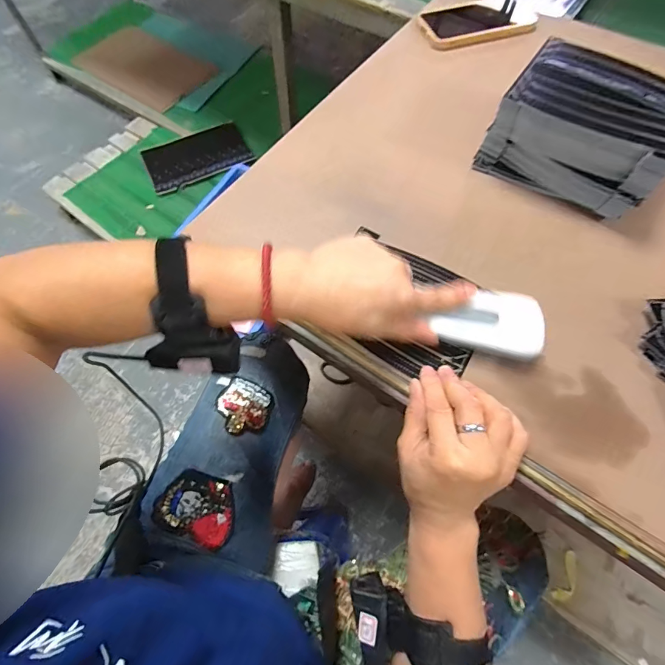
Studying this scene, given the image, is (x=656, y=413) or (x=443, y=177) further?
(x=443, y=177)

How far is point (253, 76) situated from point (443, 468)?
164.2cm

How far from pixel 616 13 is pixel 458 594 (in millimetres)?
943

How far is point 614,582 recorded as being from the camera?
695 millimetres

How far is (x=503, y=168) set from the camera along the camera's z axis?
0.432 meters

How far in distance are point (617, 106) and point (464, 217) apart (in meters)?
0.163

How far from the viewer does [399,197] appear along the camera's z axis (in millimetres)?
421

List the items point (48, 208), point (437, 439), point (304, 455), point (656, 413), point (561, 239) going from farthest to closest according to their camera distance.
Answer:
1. point (48, 208)
2. point (304, 455)
3. point (561, 239)
4. point (656, 413)
5. point (437, 439)

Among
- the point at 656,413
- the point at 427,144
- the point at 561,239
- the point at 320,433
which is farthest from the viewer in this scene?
the point at 320,433

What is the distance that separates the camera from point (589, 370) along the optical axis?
342mm

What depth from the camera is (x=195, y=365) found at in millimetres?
299

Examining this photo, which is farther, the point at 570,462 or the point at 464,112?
the point at 464,112

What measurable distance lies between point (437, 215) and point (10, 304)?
1.228 feet

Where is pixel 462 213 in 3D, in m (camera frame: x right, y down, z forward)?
(0.138, -0.127, 0.407)

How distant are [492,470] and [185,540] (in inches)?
14.44

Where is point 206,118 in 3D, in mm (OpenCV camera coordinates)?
(-498, -847, 1473)

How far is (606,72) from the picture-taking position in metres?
0.380

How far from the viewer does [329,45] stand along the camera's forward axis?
32.28 inches

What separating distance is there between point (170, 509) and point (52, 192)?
1.319 m

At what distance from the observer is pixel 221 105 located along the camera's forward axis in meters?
1.478

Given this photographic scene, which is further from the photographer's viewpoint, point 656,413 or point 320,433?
point 320,433

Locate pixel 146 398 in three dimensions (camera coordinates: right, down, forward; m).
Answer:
(-0.539, 0.190, 1.079)

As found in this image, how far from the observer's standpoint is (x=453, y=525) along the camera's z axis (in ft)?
0.985
